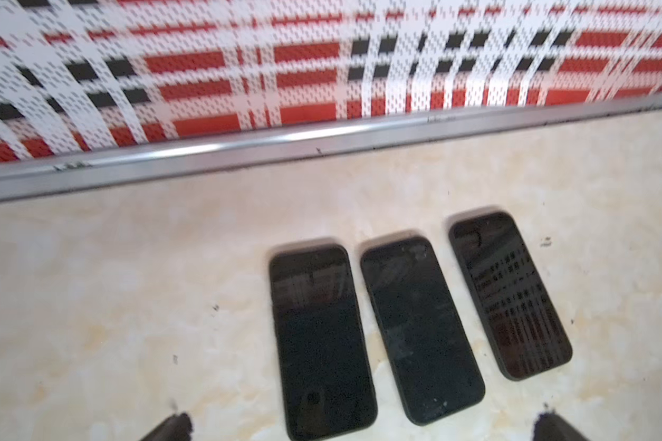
depth of the dark-rimmed phone seen at [328, 389]
Measure in millimeters. Reply in plain English.
Along the camera's viewing axis, the dark-rimmed phone seen at [328, 389] is 289 millimeters out.
Grasp planning: width of the dark-rimmed phone seen at [328, 389], in millimeters? Reply in plain English.
The dark-rimmed phone seen at [328, 389] is approximately 72 millimeters in width.
